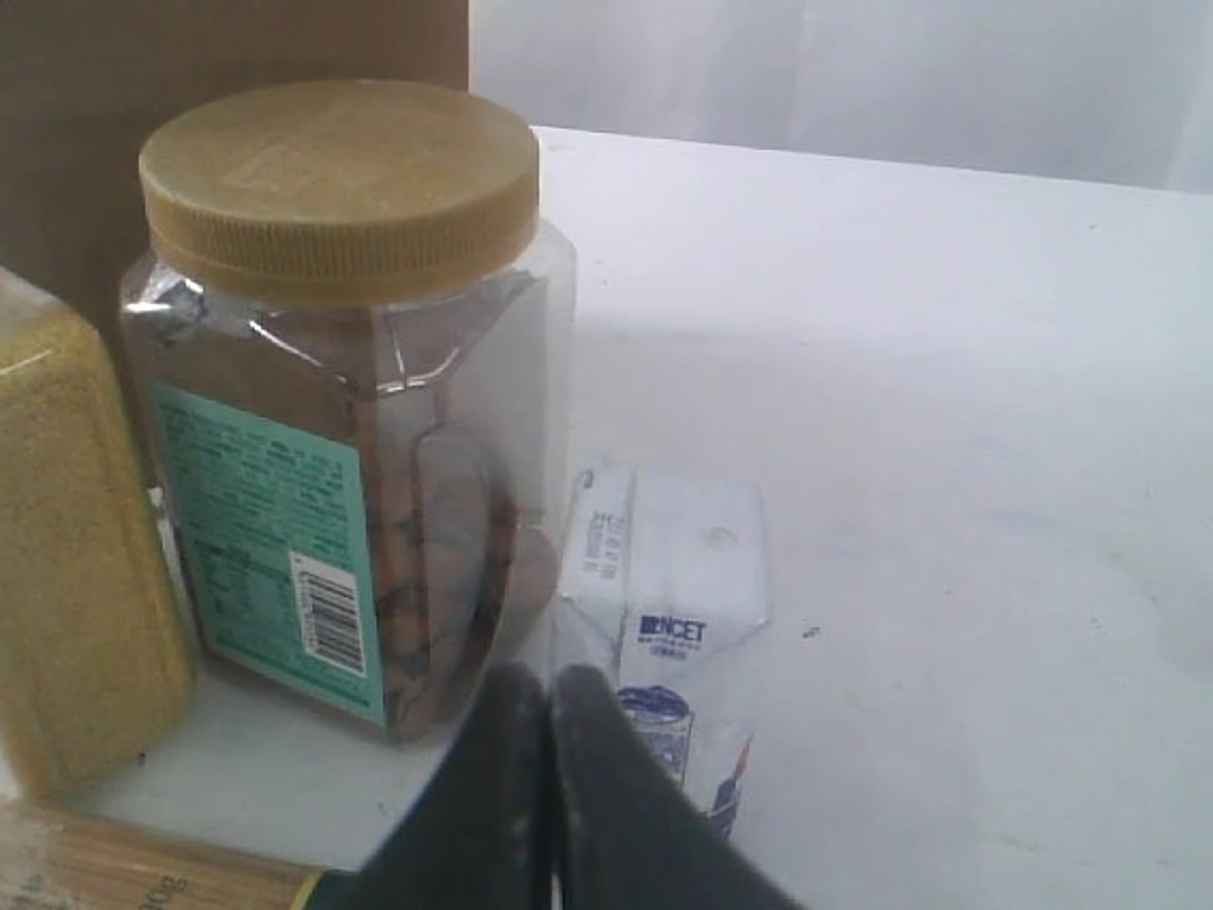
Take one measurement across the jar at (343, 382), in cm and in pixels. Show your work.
Physical size ≈ 17.4 cm
Edges: (329, 702), (357, 82)
Size in pixels = √((357 − 329)² + (702 − 82)²) = 621 px
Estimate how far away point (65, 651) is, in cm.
26.9
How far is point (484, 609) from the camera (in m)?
0.30
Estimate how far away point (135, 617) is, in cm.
28.2
